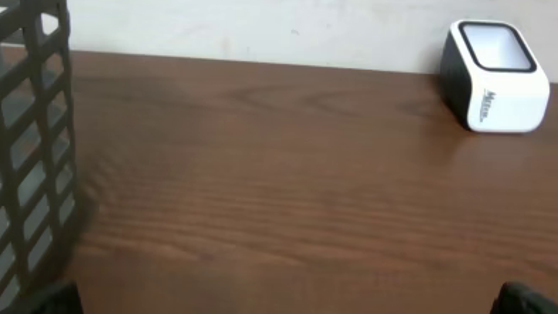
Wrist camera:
Measure the width of the scanner from the image. Measure in cm. A rough figure will do. Answer in a sentence.
A grasp on the scanner requires a jaw opening of about 12 cm.

At what distance from the camera does the scanner appear in cm? A rough figure will do. Answer in a sentence.
The z-distance from the camera to the scanner is 47 cm.

